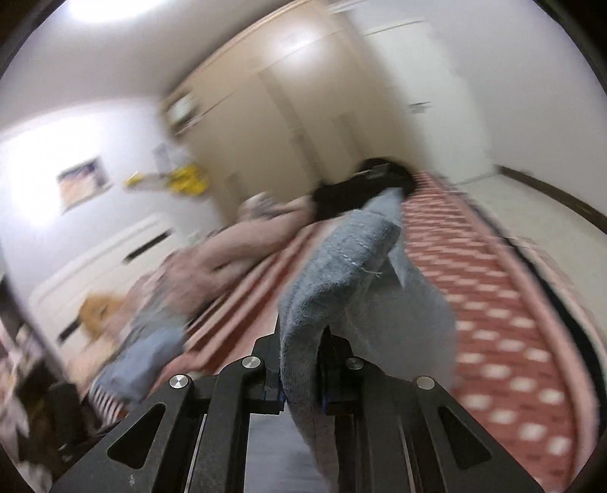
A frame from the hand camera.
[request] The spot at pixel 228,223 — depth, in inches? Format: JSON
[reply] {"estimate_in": 103.1}
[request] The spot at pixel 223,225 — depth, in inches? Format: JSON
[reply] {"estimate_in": 104.3}
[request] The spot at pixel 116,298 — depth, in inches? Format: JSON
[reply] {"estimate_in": 46.8}
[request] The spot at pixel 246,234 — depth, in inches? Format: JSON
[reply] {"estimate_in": 41.6}
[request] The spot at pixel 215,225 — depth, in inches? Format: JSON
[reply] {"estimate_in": 99.7}
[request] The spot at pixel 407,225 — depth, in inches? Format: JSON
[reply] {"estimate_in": 25.0}
